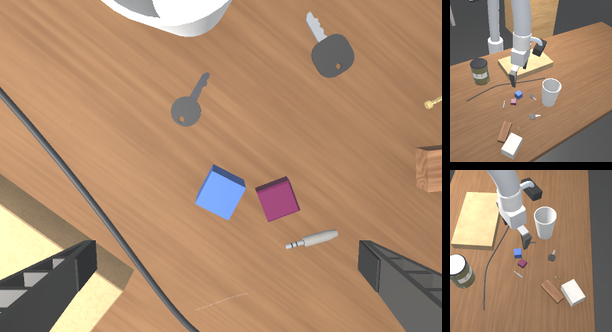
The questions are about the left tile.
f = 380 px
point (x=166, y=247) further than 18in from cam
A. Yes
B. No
B
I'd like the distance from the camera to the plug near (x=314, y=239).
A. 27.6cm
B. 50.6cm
A
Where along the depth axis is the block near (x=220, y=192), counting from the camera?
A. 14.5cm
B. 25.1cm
B
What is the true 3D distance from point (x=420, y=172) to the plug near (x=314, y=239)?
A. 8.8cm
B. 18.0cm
A
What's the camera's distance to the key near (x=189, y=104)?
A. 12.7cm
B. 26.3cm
B
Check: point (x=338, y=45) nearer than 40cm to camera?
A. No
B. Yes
B
